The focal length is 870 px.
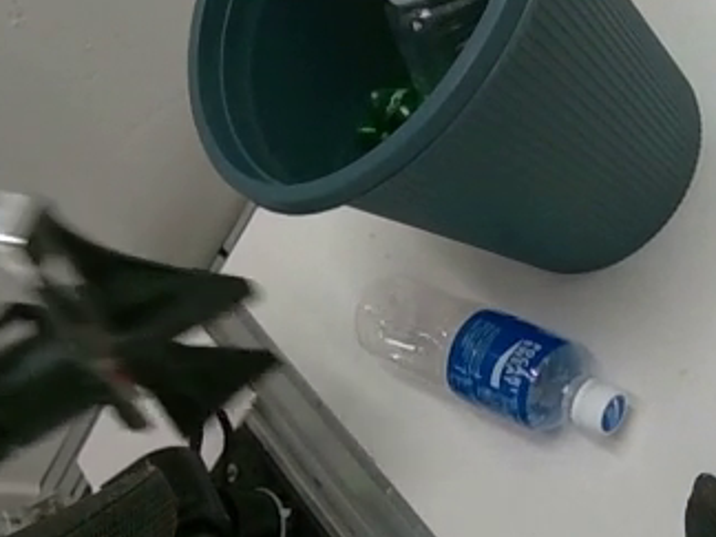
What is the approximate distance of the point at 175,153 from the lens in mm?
872

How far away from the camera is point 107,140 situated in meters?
0.828

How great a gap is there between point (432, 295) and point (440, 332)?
0.034 m

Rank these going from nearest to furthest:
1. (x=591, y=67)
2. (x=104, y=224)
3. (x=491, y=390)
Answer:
(x=591, y=67)
(x=491, y=390)
(x=104, y=224)

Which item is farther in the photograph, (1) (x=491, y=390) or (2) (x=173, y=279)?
(1) (x=491, y=390)

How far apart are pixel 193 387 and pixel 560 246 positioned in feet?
0.818

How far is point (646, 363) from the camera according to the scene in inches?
20.84

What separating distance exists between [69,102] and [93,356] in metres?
0.379

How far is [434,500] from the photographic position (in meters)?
0.616

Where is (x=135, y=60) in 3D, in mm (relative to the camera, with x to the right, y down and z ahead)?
(-188, -176, 806)

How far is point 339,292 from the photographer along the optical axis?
74.7 centimetres

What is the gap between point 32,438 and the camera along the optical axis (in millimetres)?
496

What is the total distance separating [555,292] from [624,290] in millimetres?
53

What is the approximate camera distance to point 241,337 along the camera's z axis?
32.46 inches

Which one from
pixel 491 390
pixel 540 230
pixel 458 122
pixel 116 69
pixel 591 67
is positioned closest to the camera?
pixel 458 122

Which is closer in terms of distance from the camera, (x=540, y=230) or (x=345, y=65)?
(x=540, y=230)

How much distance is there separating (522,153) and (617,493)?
9.17 inches

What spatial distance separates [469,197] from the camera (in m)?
0.438

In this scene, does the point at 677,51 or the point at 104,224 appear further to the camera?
the point at 104,224

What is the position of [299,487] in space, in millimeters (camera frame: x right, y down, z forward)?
(-48, 180, 704)

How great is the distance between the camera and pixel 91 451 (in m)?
0.930

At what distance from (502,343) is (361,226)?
235mm

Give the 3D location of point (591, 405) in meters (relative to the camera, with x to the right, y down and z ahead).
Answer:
(0.145, 0.084, 0.520)
